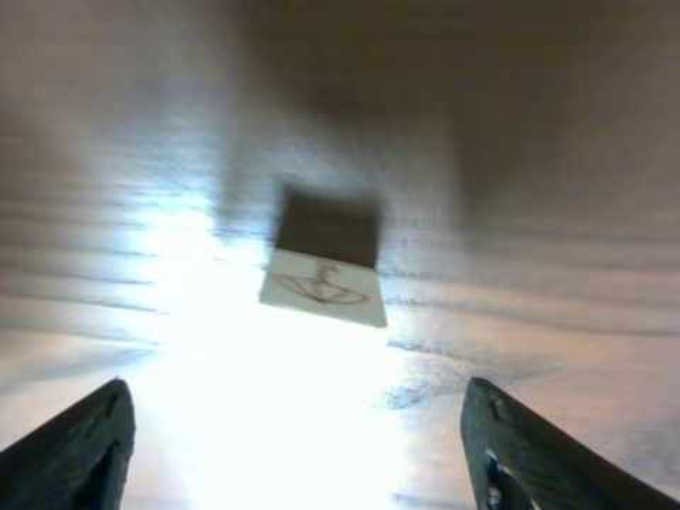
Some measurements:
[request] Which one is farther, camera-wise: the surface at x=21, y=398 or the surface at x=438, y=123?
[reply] The surface at x=21, y=398 is further away.
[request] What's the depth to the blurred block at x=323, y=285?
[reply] The depth is 126 mm.
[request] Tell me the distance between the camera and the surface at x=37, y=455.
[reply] Somewhere near 62 mm.
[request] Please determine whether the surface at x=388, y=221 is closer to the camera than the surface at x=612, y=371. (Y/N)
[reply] Y
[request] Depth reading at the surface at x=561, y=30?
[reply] I'd estimate 113 mm.
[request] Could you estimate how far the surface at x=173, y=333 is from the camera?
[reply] Approximately 143 mm.
